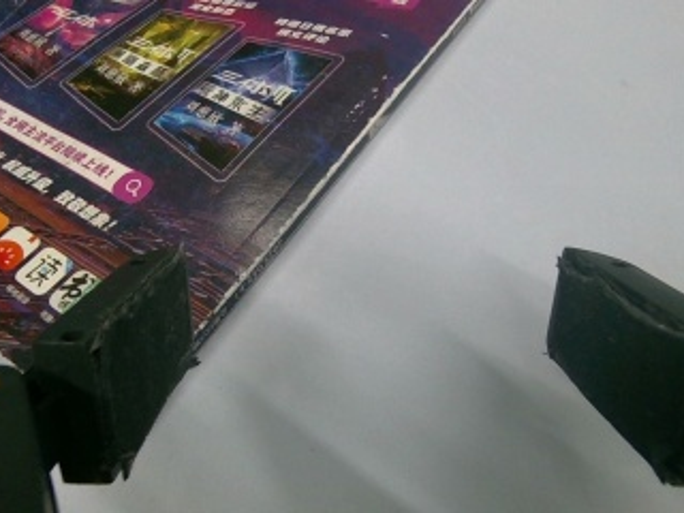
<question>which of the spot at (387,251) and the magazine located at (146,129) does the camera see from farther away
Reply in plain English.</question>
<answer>The magazine located at (146,129), by depth.</answer>
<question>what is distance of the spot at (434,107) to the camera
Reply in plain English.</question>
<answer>About 16.2 cm from the camera.</answer>
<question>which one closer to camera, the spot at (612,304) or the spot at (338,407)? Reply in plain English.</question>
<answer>Looks like the spot at (612,304).</answer>
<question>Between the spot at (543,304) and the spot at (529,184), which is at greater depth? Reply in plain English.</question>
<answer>The spot at (529,184) is deeper.</answer>
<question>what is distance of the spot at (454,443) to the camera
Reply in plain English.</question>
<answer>10.4 cm.</answer>
